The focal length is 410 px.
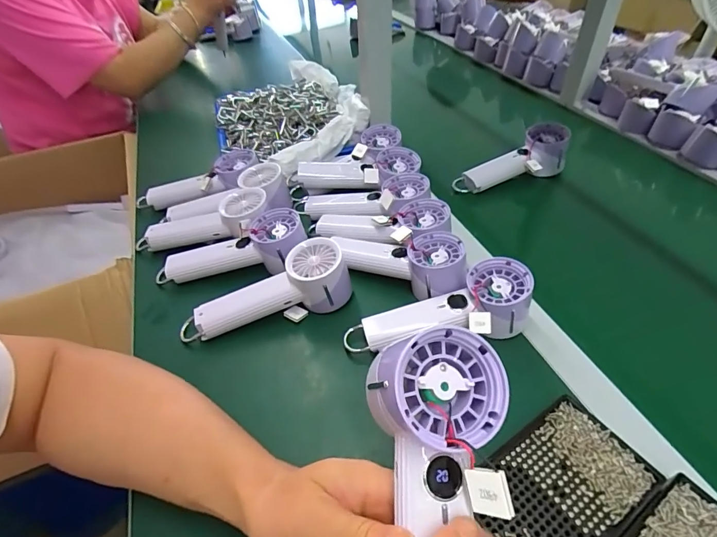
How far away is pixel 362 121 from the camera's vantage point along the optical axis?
0.68 meters

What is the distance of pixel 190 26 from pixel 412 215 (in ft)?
2.50

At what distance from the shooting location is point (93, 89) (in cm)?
88.4

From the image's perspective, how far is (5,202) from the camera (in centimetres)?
88.4

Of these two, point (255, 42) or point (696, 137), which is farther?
point (255, 42)

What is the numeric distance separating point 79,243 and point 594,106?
3.663ft

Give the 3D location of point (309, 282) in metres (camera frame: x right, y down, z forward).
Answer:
(-0.051, 0.014, 0.426)

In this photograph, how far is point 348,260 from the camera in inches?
19.45

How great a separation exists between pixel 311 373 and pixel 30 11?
0.88m

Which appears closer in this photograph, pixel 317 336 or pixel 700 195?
pixel 317 336

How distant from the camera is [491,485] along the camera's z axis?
190 millimetres

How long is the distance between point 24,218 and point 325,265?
847mm

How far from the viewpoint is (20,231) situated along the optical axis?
0.87 meters

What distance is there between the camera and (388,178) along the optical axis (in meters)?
0.56

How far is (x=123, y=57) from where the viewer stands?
2.793 feet

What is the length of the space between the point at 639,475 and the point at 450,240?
26.6 centimetres

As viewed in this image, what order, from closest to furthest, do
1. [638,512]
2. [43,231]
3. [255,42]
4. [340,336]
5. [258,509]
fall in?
1. [258,509]
2. [638,512]
3. [340,336]
4. [43,231]
5. [255,42]

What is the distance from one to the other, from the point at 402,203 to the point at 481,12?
868 mm

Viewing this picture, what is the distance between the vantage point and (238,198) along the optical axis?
0.54 metres

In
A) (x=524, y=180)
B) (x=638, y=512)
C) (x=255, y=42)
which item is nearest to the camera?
(x=638, y=512)

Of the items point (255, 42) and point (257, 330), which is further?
point (255, 42)

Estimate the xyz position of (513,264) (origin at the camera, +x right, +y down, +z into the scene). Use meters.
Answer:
(0.161, -0.004, 0.421)

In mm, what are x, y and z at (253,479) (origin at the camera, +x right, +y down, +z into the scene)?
(-67, 135, 259)
